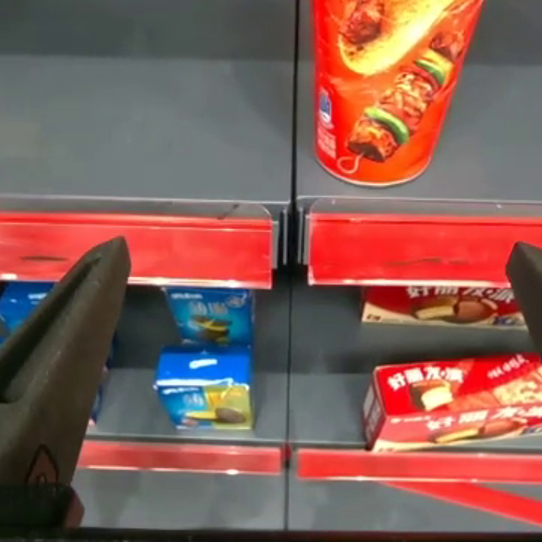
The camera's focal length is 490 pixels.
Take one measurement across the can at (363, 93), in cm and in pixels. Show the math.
Actual size ≈ 6.3 cm
Edge pixels: (315, 93), (452, 93)
Apparent size = 452 − 315 = 137 px
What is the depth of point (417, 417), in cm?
48.4
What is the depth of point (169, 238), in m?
0.255
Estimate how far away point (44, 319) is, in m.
0.090
